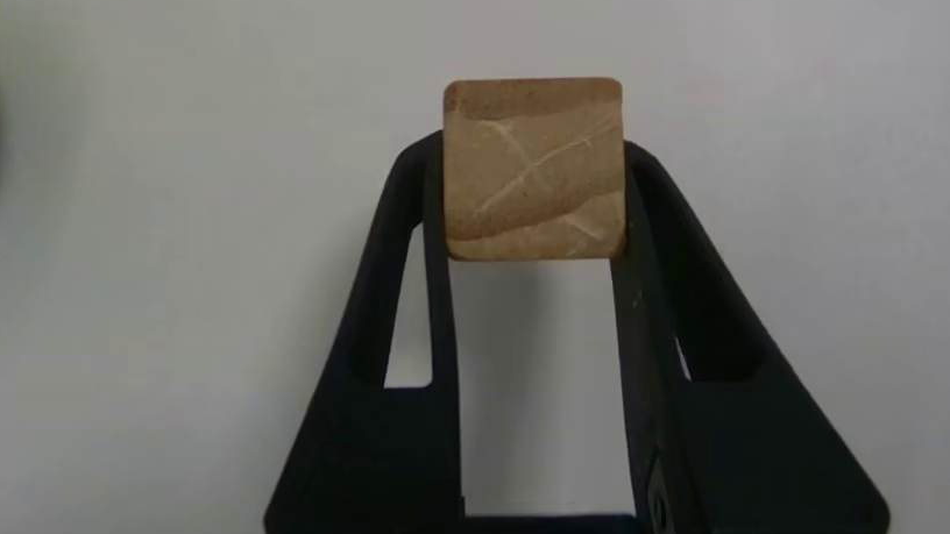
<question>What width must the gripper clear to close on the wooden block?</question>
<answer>~26 millimeters.</answer>
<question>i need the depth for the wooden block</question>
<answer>~107 millimeters.</answer>
